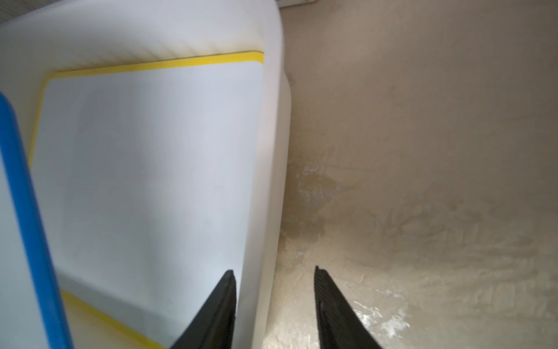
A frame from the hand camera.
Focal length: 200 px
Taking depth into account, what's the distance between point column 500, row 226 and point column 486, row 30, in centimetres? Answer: 11.0 centimetres.
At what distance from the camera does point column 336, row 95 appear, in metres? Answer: 0.145 metres.
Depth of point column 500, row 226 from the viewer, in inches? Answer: 4.3 inches.
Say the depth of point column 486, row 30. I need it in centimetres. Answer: 11.9 centimetres.
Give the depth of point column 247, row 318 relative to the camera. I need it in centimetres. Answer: 7.7 centimetres.
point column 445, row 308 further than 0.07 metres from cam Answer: Yes.
